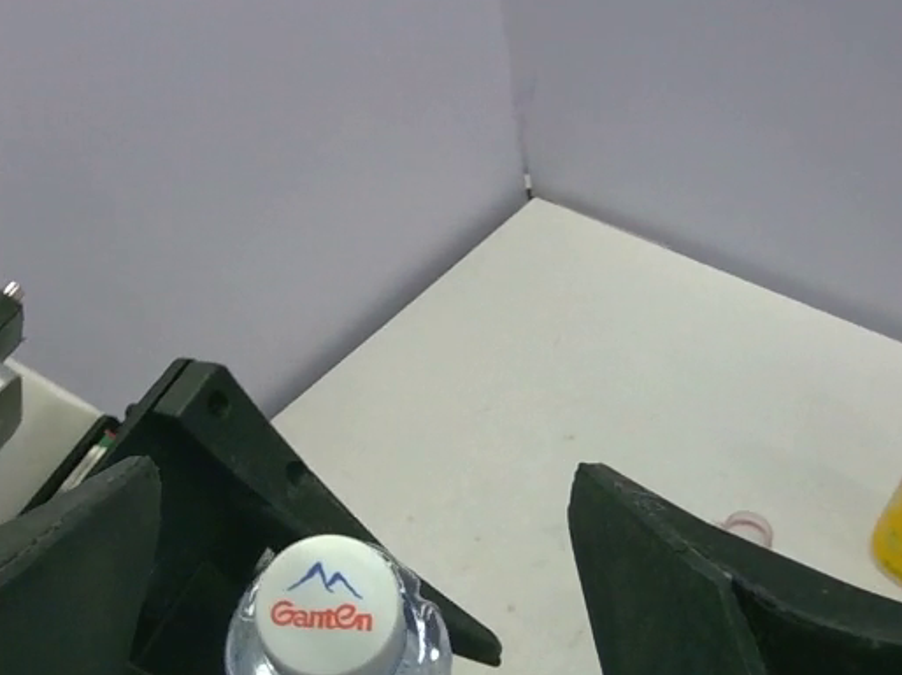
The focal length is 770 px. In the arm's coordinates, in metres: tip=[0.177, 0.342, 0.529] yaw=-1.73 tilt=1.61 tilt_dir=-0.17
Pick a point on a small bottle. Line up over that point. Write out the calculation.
Small bottle: pixel (337, 639)
Where the gripper would land: (417, 585)
Gap right in the picture ~ -0.013 m
Gap up in the picture ~ -0.020 m
Picture right, in the arm's axes = (cos(yaw), sin(yaw)) = (cos(-1.73), sin(-1.73)) = (-0.159, -0.987)
Picture up, in the arm's axes = (-sin(yaw), cos(yaw)) = (0.987, -0.159)
Move = gap right * picture right + gap up * picture up = -0.013 * (-0.159, -0.987) + (-0.020) * (0.987, -0.159) = (-0.018, 0.016) m
New position = tip + move = (0.177, 0.342) + (-0.018, 0.016) = (0.159, 0.358) m
Length of the move = sqrt((-0.018)**2 + 0.016**2) = 0.024 m
Lined up before moving (within 0.02 m)? 0.024 >= 0.02, so no
